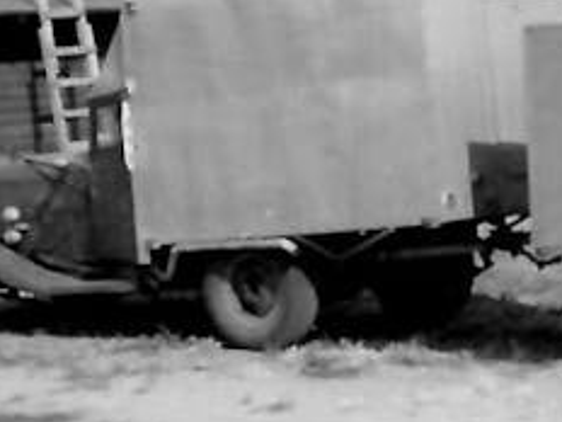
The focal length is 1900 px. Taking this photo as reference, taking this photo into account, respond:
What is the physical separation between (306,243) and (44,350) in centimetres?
235

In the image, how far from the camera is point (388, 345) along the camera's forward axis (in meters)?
13.6

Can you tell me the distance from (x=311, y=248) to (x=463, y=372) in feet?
5.99

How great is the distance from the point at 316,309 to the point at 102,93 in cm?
254

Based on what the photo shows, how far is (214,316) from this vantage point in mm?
13956

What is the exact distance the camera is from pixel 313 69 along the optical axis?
12.8 metres

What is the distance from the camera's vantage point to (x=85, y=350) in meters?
14.3

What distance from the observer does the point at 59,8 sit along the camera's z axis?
2092cm

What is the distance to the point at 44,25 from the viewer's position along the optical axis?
17685mm

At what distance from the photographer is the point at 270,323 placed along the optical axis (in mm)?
13546

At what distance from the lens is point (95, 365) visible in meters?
13.3

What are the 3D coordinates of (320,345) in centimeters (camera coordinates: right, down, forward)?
(29, 96, 1365)

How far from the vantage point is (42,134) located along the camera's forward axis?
887 inches

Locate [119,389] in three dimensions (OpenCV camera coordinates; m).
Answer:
(-1.02, 1.13, 12.22)

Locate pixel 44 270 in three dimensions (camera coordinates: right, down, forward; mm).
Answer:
(-1870, 469, 15326)

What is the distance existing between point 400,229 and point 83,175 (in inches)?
144

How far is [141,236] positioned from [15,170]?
2.16 metres
